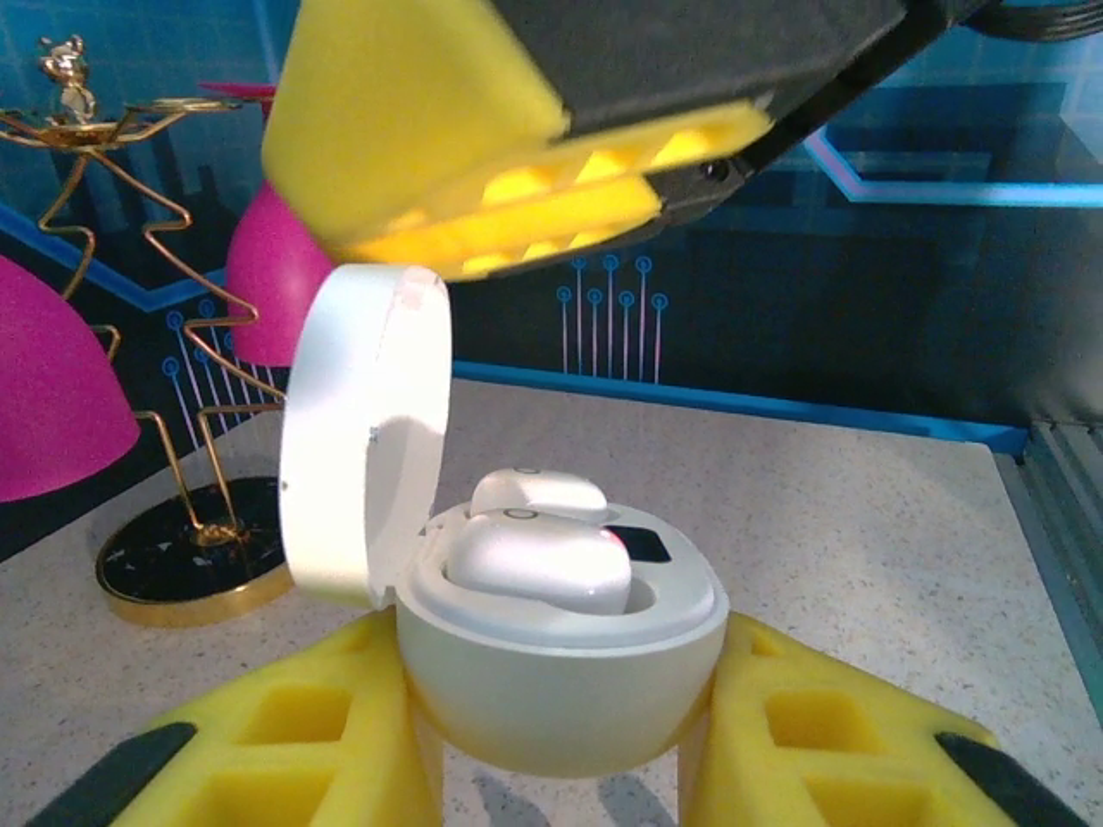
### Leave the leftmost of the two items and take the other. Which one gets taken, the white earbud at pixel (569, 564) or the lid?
the white earbud

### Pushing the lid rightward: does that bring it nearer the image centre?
yes

